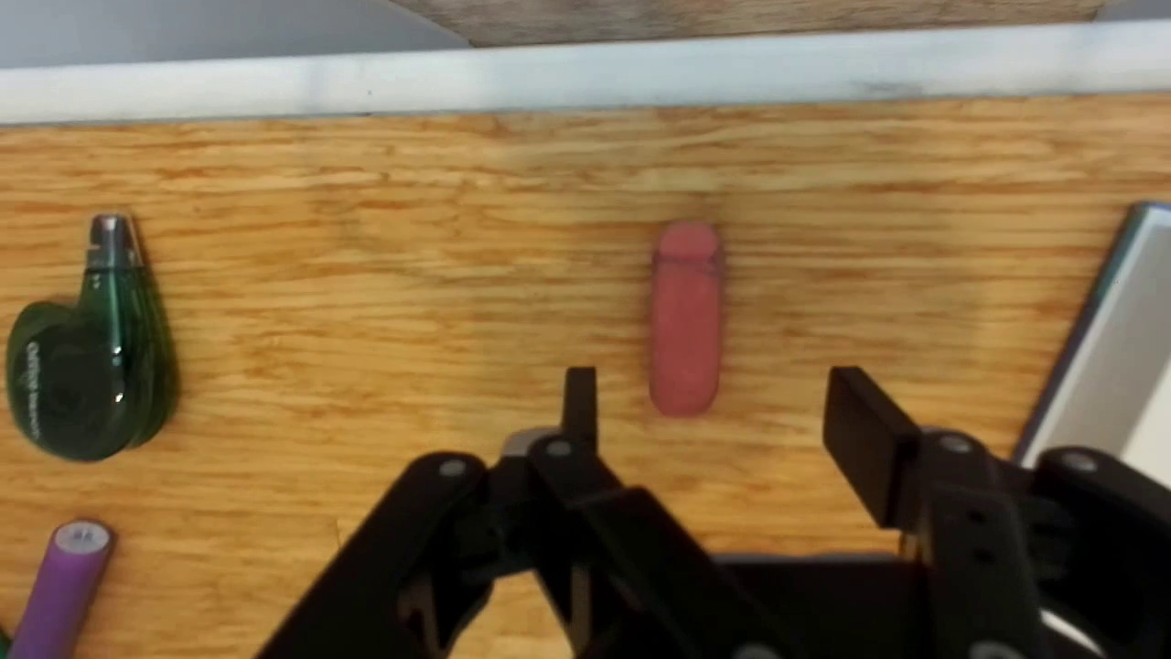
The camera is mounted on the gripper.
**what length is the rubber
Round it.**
6 cm.

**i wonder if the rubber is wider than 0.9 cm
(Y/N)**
Y

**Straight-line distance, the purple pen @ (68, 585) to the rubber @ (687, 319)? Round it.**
I'd say 25 cm.

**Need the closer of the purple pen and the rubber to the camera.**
That would be the rubber.

